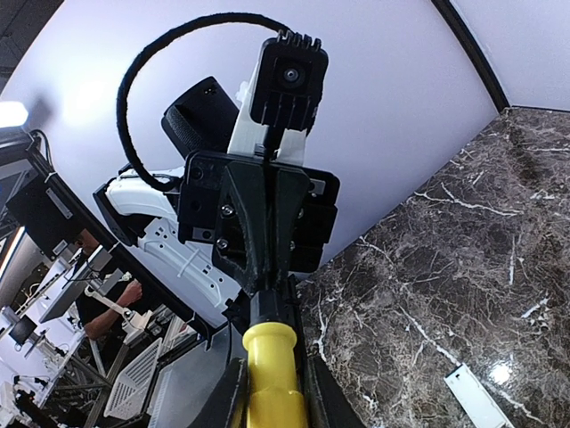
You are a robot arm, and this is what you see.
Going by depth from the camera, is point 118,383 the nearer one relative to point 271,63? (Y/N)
N.
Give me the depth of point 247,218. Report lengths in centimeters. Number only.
14.1
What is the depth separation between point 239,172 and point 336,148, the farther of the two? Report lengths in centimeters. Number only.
49.0
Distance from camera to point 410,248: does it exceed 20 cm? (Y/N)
Y.
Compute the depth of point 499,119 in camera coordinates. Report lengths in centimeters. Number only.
57.4
